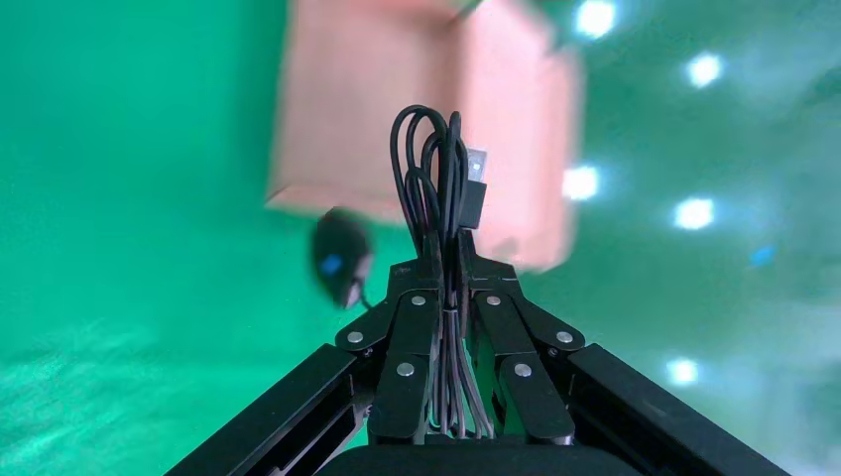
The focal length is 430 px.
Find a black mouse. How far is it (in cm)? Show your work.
Pixel: (342, 257)
Endpoints: (331, 209), (353, 305)
Span in pixels = √((353 - 331)² + (305 - 209)²) = 98 px
Actual span ≈ 9.4 cm
Depth = focal length · actual span / span in pixels = 430 · 9.4 / 98 = 41.2 cm
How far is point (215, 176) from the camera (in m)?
0.365
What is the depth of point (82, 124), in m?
0.324
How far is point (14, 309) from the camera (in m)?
0.304
